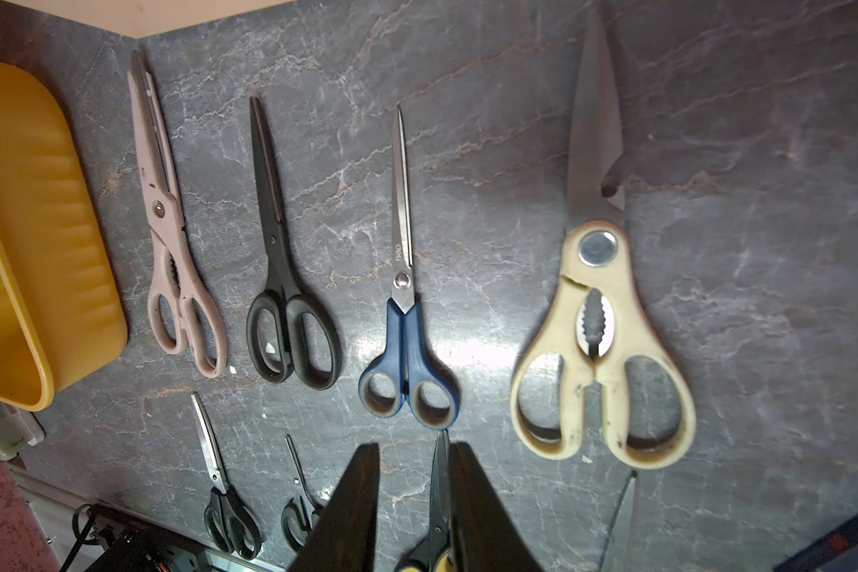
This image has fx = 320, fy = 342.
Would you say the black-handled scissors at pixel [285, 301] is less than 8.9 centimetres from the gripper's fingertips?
No.
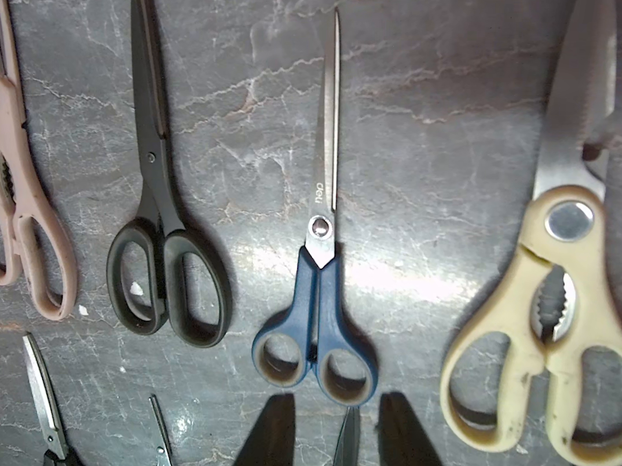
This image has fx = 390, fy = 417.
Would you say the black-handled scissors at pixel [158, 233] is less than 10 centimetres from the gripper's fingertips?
No.
